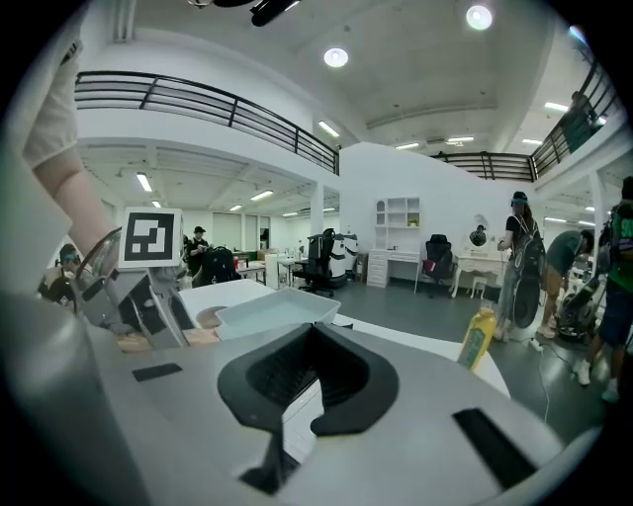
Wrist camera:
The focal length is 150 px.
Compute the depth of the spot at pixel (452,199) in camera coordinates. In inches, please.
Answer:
89.9in
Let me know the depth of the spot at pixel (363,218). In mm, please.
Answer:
3458mm
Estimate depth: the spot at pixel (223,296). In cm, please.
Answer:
64.5cm
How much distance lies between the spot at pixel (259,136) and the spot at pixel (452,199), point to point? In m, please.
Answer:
4.016m
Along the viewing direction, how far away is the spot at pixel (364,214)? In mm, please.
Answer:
3436mm
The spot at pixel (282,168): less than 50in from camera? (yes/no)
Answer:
No
